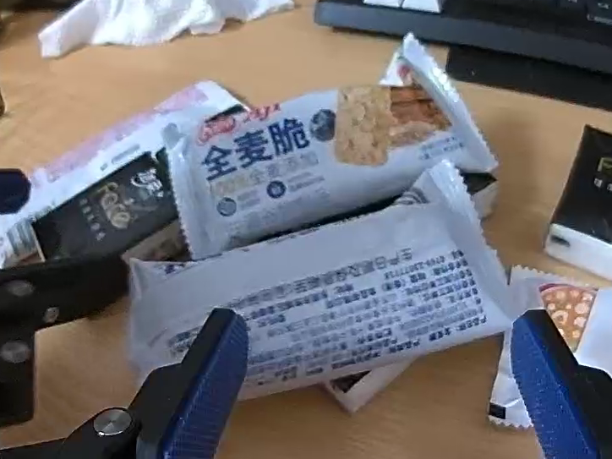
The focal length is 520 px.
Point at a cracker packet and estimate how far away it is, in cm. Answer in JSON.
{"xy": [313, 157], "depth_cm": 16.6}
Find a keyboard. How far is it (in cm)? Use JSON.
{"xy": [549, 13], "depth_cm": 27.3}
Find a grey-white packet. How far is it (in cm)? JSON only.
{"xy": [321, 292], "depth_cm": 13.0}
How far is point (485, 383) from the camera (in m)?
0.156
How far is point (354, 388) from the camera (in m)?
0.144
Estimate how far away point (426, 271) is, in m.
0.138
